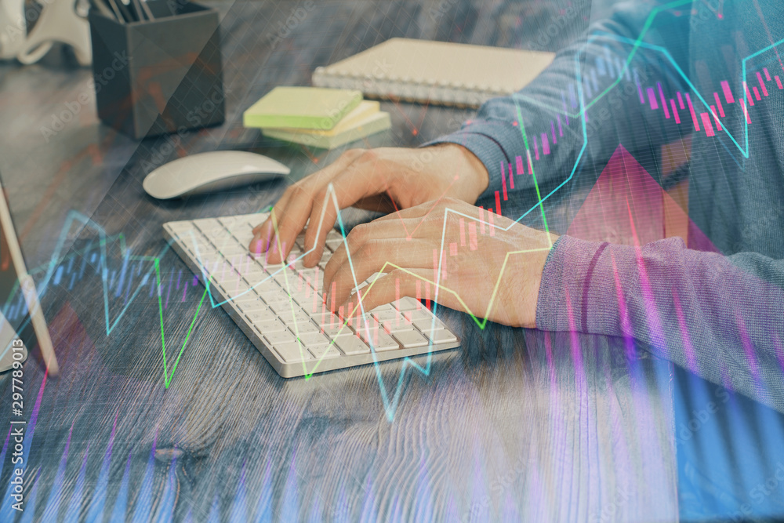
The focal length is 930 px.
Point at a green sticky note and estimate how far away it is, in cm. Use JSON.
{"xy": [302, 107], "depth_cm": 79.2}
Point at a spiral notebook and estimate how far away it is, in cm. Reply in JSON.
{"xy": [435, 71], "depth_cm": 87.4}
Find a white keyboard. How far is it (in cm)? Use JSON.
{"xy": [299, 303], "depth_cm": 57.5}
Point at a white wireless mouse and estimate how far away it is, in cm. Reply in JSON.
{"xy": [211, 172], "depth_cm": 69.9}
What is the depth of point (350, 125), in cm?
79.6
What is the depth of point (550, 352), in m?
0.56
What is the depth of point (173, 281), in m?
0.61
